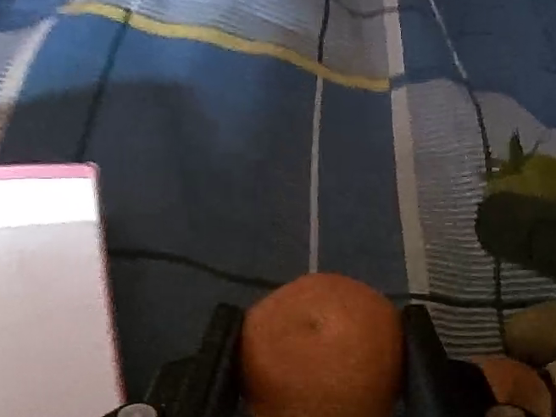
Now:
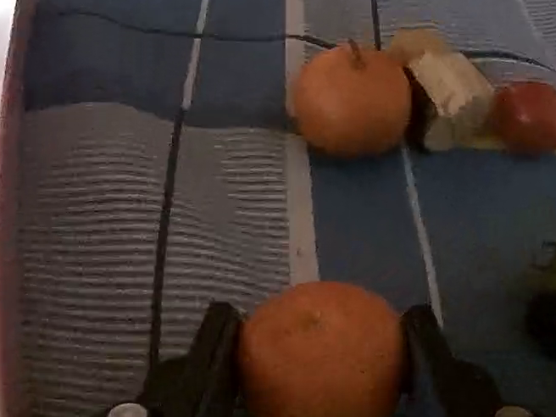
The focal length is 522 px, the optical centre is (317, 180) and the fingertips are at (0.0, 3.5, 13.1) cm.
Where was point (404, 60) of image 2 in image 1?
[544, 358]
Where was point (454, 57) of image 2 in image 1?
out of view
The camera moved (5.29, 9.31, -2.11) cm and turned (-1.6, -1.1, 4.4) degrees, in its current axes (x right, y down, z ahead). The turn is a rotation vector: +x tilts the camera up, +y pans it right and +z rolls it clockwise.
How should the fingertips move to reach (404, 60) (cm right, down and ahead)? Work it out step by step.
In image 1: (544, 358)
Lens distortion: noticeable, but triangulation still works here
Without the rotation = (544, 358) rotated by (1.6, 1.1, -4.4) degrees = (566, 325)
Parallax in y = 325 - 60 = 265 px
Pixels from centre = 325 - 180 = 145 px
Depth = (focal length * move down - pixels from centre * move ahead) / parallax = (522 * 9.31 - 145 * (-2.11)) / 265 = (4859.82 - (-305.95)) / 265 = 5165.77 / 265 = 19.5 cm
Right of the camera = (x - centre x) * depth / focal length = (404 - 317) * 19.5 / 522 = 3.2 cm
Down from the camera = (y - centre y) * depth / focal length = (60 - 180) * 19.5 / 522 = -4.5 cm
Offset = (right, down, depth) - fingertips = (3.2, -4.5, 19.5) - (0.0, 3.5, 13.1) = (3.2, -8.0, 6.4) cm
Would closing now pinch that exact spot? no
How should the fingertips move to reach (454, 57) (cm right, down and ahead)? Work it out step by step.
In image 1: out of view, so can't triangulate
Depth ≈ 18.1 cm
Right of the camera ≈ 5.0 cm
Down from the camera ≈ -4.5 cm
Offset = (right, down, depth) - fingertips = (5.0, -4.5, 18.1) - (0.0, 3.5, 13.1) = (5.0, -8.0, 5.0) cm
Would closing now pinch that exact spot? no
